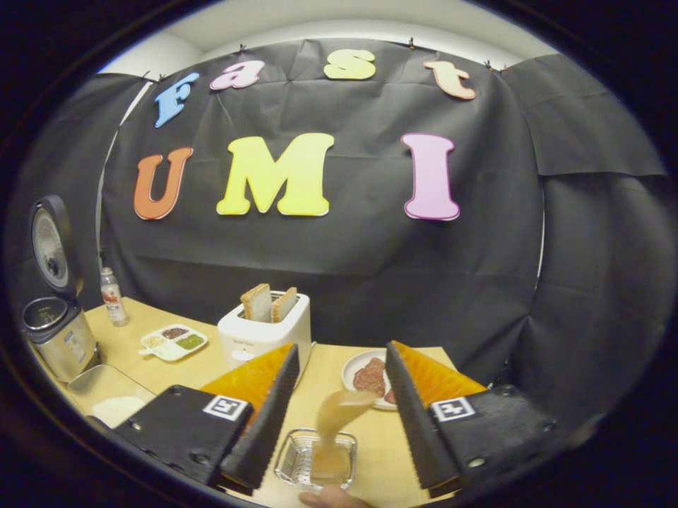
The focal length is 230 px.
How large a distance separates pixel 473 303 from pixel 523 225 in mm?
346

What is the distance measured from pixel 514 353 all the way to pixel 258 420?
0.97 metres

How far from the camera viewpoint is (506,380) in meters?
0.60

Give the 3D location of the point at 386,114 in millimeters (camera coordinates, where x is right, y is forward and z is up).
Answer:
(151, 590, 508)

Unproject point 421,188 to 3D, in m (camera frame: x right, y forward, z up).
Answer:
(0.229, 0.580, 0.206)

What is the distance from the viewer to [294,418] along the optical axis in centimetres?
26.6

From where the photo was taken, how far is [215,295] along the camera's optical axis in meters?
0.65

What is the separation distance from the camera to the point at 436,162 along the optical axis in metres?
0.57

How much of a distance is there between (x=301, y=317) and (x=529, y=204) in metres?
0.80

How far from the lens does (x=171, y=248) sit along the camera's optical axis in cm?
63.1

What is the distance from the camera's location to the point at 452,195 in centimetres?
58.0

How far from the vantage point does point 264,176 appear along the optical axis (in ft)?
2.05

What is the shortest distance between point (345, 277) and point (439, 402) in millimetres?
568

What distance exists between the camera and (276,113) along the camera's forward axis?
0.60 m

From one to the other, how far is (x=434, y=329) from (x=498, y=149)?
72.2cm

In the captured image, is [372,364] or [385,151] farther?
[385,151]

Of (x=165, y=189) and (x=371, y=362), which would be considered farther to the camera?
(x=165, y=189)

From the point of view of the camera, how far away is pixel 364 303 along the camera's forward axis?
0.64 meters

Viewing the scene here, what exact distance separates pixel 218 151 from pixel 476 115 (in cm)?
89.7

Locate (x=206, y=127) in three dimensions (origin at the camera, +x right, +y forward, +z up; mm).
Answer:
(-482, 600, 527)
